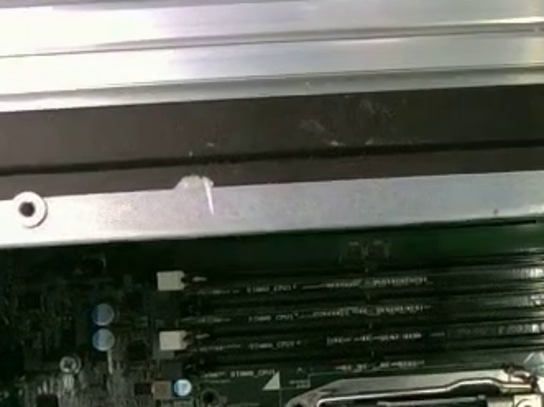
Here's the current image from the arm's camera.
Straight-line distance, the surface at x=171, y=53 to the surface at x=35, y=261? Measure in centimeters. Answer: Around 9.7 cm.
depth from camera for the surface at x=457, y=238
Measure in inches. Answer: Around 9.3 in.
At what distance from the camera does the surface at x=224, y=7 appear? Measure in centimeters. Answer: Around 27.0 cm.
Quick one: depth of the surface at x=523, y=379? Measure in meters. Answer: Around 0.227 m.
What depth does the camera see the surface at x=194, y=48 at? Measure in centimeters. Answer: Around 26.8 cm.
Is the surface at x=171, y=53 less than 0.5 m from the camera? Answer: Yep.
